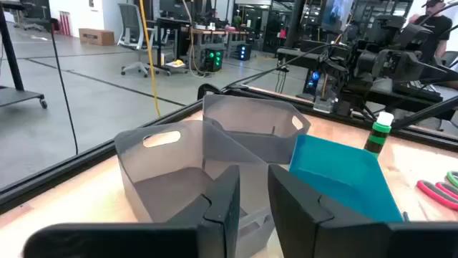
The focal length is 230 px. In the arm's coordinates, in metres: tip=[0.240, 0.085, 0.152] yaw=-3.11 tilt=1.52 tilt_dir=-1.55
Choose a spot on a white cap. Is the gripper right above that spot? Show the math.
White cap: at (385, 117)
Spot straight below the gripper: below the picture
Offset right in the picture ≈ 0.266 m
Offset up in the picture ≈ 0.284 m
Picture right, in the arm's axes = (cos(yaw), sin(yaw)) = (cos(-3.11), sin(-3.11)) = (-1.000, -0.032)
Picture up, in the arm's axes = (-sin(yaw), cos(yaw)) = (0.032, -1.000)
Move = offset right * picture right + offset up * picture up = 0.266 * (-1.000, -0.032) + 0.284 * (0.032, -1.000) = (-0.257, -0.293) m
New position = tip + move = (0.240, 0.085) + (-0.257, -0.293) = (-0.017, -0.208) m
Distance to move = sqrt((-0.257)^2 + (-0.293)^2) = 0.390 m
Lined up (within 0.02 m)? 0.390 >= 0.02, so no
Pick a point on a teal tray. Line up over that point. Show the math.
Teal tray: at (338, 168)
Spot straight below the gripper: below the picture
Offset right in the picture ≈ 0.198 m
Offset up in the picture ≈ 0.255 m
Picture right, in the arm's axes = (cos(yaw), sin(yaw)) = (cos(-3.11), sin(-3.11)) = (-1.000, -0.032)
Picture up, in the arm's axes = (-sin(yaw), cos(yaw)) = (0.032, -1.000)
Move = offset right * picture right + offset up * picture up = 0.198 * (-1.000, -0.032) + 0.255 * (0.032, -1.000) = (-0.190, -0.261) m
New position = tip + move = (0.240, 0.085) + (-0.190, -0.261) = (0.050, -0.176) m
Distance to move = sqrt((-0.190)^2 + (-0.261)^2) = 0.323 m
Lined up before the move (within 0.02 m)? 0.323 >= 0.02, so no
